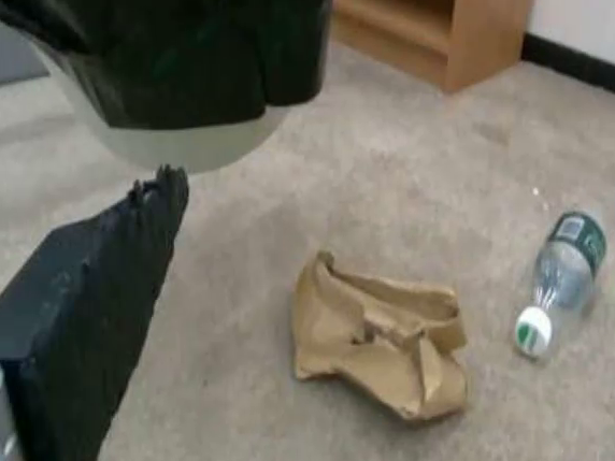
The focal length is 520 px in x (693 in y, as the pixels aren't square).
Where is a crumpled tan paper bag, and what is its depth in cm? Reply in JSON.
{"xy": [376, 335], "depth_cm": 44.4}
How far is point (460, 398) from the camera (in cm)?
43.7
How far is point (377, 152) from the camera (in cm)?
79.5
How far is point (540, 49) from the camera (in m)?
1.185
